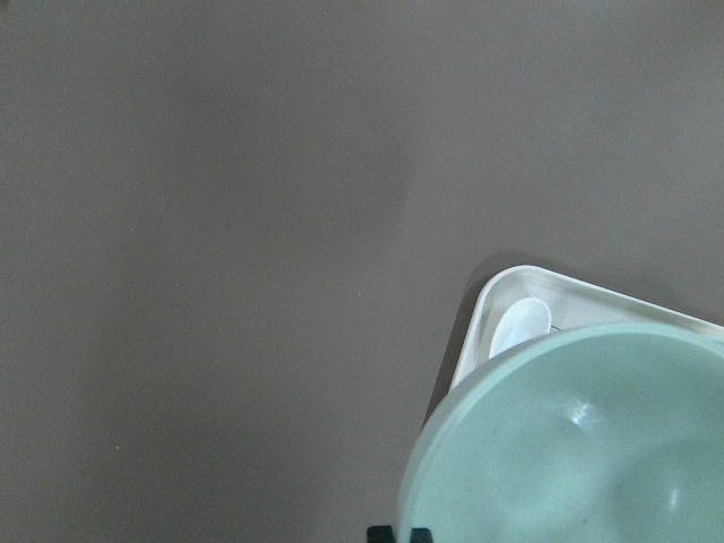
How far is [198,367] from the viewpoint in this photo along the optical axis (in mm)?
350

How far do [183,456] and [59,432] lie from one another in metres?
0.081

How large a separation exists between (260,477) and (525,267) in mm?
233

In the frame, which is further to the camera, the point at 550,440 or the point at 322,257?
the point at 322,257

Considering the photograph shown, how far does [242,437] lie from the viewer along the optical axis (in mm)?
357

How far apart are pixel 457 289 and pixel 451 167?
0.277 ft

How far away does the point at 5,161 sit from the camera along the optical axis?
327mm

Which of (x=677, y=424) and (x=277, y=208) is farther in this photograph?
(x=277, y=208)

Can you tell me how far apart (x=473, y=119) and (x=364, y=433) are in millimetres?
231

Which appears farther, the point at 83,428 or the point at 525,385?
the point at 83,428

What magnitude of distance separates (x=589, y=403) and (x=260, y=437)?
23.1 centimetres

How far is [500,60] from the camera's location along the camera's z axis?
1.194 feet

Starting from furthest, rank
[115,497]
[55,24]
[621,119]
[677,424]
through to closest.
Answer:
[621,119] > [115,497] > [55,24] > [677,424]

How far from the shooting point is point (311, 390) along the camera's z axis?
14.23 inches

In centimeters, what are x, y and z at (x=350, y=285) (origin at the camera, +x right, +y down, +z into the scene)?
(-0.9, 0.8, 36.0)

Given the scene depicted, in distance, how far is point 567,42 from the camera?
36.9cm

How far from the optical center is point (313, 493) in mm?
366

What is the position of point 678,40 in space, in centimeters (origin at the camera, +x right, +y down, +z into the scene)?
(22.9, -17.1, 38.0)

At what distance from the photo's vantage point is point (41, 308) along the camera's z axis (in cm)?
33.5

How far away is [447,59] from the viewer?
1.178ft

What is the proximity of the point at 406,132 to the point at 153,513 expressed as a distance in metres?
0.308

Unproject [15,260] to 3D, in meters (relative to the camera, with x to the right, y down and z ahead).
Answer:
(-0.219, -0.009, 0.331)

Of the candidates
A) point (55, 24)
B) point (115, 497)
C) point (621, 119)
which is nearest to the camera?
point (55, 24)
